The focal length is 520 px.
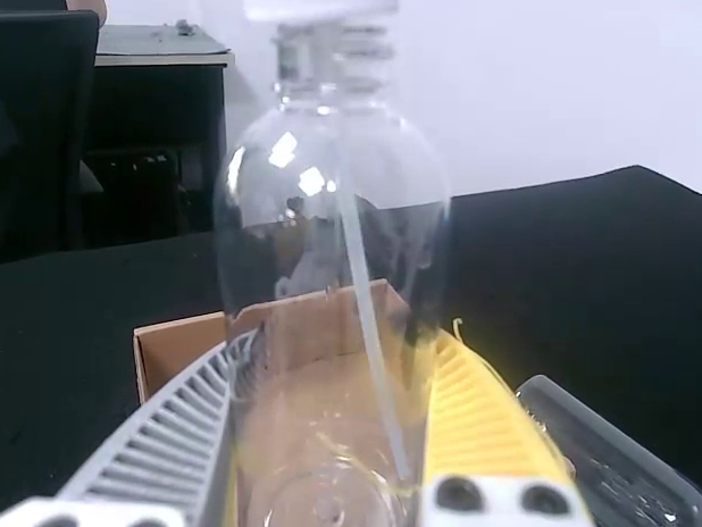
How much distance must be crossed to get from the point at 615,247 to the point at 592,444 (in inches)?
11.99

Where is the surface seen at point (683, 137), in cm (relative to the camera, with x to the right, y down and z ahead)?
(43.3, -16.4, 68.6)

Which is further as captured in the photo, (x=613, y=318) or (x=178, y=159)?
(x=178, y=159)

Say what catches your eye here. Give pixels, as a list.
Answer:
- clear bottle (326, 219)

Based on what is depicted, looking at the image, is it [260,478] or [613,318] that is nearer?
[260,478]

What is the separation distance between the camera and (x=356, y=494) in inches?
4.16

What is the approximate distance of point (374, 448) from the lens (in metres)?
0.106

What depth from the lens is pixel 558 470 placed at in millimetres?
85

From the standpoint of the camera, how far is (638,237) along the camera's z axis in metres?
0.577

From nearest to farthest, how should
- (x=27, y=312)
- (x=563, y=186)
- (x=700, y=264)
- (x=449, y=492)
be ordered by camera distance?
(x=449, y=492)
(x=27, y=312)
(x=700, y=264)
(x=563, y=186)

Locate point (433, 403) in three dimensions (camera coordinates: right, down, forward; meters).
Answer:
(0.016, 0.027, 0.101)

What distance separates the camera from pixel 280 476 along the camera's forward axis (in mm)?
107

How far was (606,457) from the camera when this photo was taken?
0.991ft

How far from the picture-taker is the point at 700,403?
346 millimetres

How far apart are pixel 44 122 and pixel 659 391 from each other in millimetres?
730

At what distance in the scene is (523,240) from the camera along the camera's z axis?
0.556 m

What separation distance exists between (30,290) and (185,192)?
127.0 cm

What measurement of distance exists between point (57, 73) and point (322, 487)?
2.318ft
